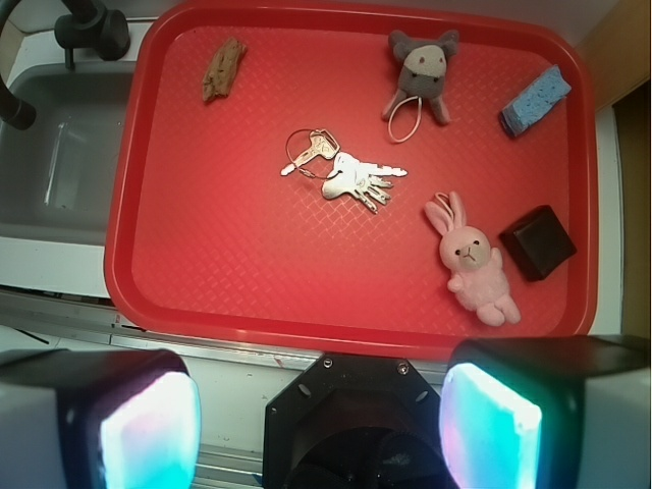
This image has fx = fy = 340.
If you measured straight from the tray at (245, 266) to point (367, 342) with a ruler, what would you get? (in centimetres) -> ~12.0 centimetres
If you measured straight from point (514, 53) to the sponge at (536, 101) with a ruler, what would you get? (in centimetres) -> ~6.6 centimetres
If you measured straight from point (120, 124) to the grey plush toy at (419, 68) with a ruler, what would you get? (in centimetres) -> ~27.8 centimetres
If you measured straight from point (433, 110) to point (536, 69) with a ruler, what would you get? (in centimetres) -> ~11.6 centimetres
If you measured straight from point (262, 78) to point (608, 56) with a ruler, what would you get? (in centimetres) -> ~30.5 centimetres
